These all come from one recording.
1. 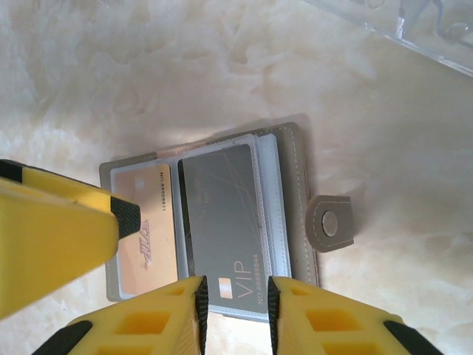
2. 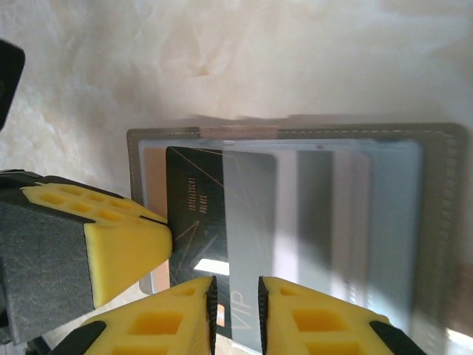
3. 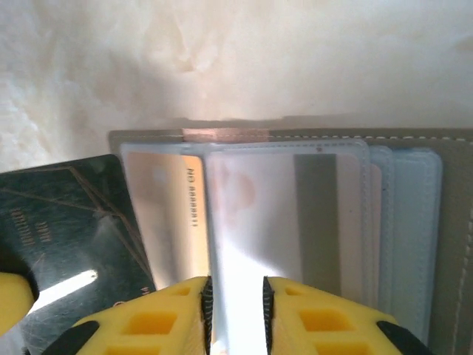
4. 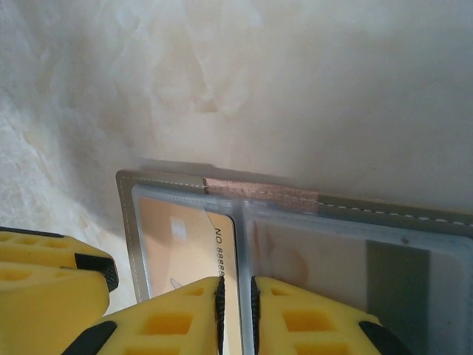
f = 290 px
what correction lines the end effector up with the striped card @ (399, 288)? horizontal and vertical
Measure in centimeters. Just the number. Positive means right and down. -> [+3.7, -2.0]
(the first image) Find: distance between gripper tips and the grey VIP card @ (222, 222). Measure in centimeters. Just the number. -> 7.0
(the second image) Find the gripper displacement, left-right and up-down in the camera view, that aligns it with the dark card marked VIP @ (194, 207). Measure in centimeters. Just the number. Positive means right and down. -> [-2.0, -0.5]
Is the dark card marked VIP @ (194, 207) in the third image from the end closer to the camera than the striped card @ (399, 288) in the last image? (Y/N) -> N
